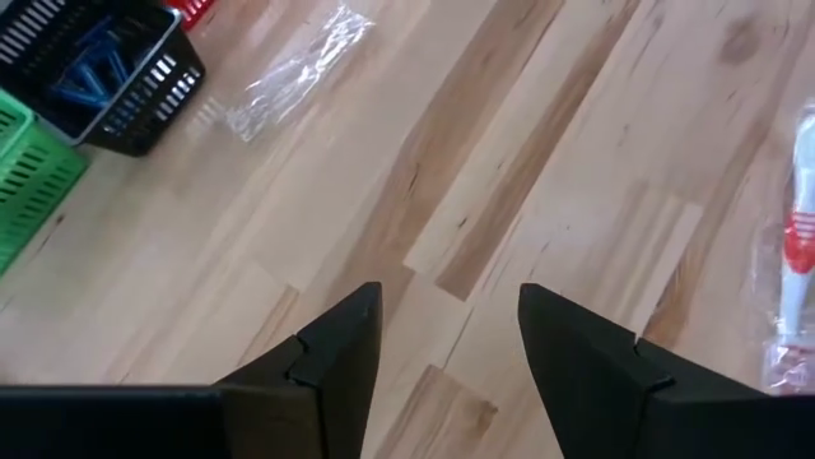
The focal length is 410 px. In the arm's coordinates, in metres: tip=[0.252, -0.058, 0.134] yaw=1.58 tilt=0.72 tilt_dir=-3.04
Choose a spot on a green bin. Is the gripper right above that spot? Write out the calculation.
Green bin: at (41, 165)
Going straight down, the gripper lands at: (449, 350)
Gap right in the image ≈ -0.283 m
Gap up in the image ≈ 0.128 m
Image right, in the arm's axes = (cos(yaw), sin(yaw)) = (cos(1.58), sin(1.58)) = (-0.009, 1.000)
Image up, in the arm's axes = (-sin(yaw), cos(yaw)) = (-1.000, -0.009)
Move = gap right · image right + gap up · image up = -0.283 · (-0.009, 1.000) + 0.128 · (-1.000, -0.009) = (-0.125, -0.284) m
Goal = tip + move = (0.252, -0.058) + (-0.125, -0.284) = (0.127, -0.342) m
Length of the move = √((-0.125)² + (-0.284)²) = 0.310 m
Lined up (within 0.02 m)? 0.310 ≥ 0.02, so no
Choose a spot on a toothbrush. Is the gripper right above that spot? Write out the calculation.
Toothbrush: at (791, 269)
Going straight down, the gripper lands at: (449, 350)
Gap right in the image ≈ 0.177 m
Gap up in the image ≈ 0.036 m
Image right, in the arm's axes = (cos(yaw), sin(yaw)) = (cos(1.58), sin(1.58)) = (-0.009, 1.000)
Image up, in the arm's axes = (-sin(yaw), cos(yaw)) = (-1.000, -0.009)
Move = gap right · image right + gap up · image up = 0.177 · (-0.009, 1.000) + 0.036 · (-1.000, -0.009) = (-0.038, 0.177) m
Goal = tip + move = (0.252, -0.058) + (-0.038, 0.177) = (0.214, 0.119) m
Length of the move = √((-0.038)² + 0.177²) = 0.181 m
Lined up (within 0.02 m)? 0.181 ≥ 0.02, so no
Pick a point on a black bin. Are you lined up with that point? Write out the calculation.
Black bin: at (43, 24)
Going straight down, the gripper lands at: (449, 350)
Gap right in the image ≈ -0.318 m
Gap up in the image ≈ 0.256 m
Image right, in the arm's axes = (cos(yaw), sin(yaw)) = (cos(1.58), sin(1.58)) = (-0.009, 1.000)
Image up, in the arm's axes = (-sin(yaw), cos(yaw)) = (-1.000, -0.009)
Move = gap right · image right + gap up · image up = -0.318 · (-0.009, 1.000) + 0.256 · (-1.000, -0.009) = (-0.253, -0.320) m
Goal = tip + move = (0.252, -0.058) + (-0.253, -0.320) = (-0.001, -0.378) m
Length of the move = √((-0.253)² + (-0.320)²) = 0.408 m
Lined up (within 0.02 m)? 0.408 ≥ 0.02, so no
